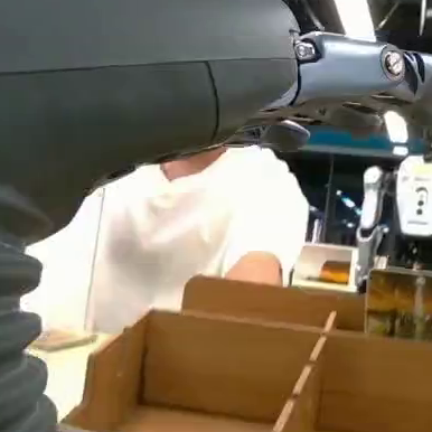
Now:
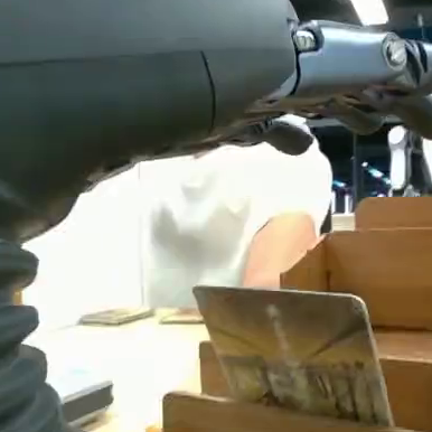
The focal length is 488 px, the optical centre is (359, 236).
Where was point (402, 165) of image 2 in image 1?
[373, 205]
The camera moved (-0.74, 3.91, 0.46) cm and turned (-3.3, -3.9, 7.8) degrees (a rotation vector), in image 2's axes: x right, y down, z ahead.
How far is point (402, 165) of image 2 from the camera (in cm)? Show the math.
In image 1: (373, 205)
Lens distortion: small
Without the rotation = (373, 205) rotated by (3.3, 3.9, -7.8) degrees = (400, 173)
Disparity in y = 173 - 165 = 8 px, too small to triangulate
Depth ≈ 227.9 cm
